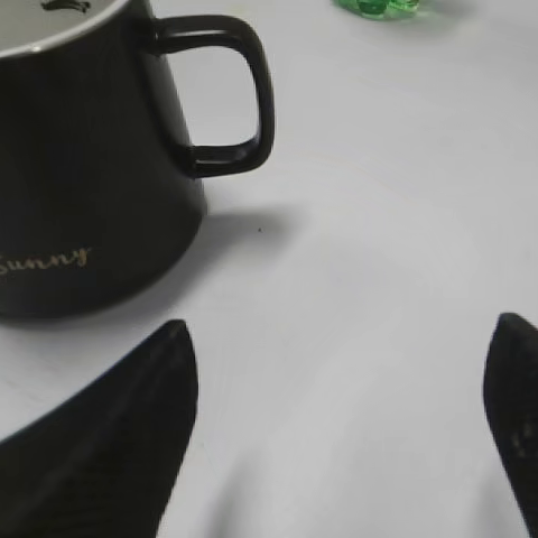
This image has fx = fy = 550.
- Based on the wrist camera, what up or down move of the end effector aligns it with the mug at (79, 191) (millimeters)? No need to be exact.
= 26 up
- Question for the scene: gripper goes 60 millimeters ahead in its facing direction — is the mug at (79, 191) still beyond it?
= No.
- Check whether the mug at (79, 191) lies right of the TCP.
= No.
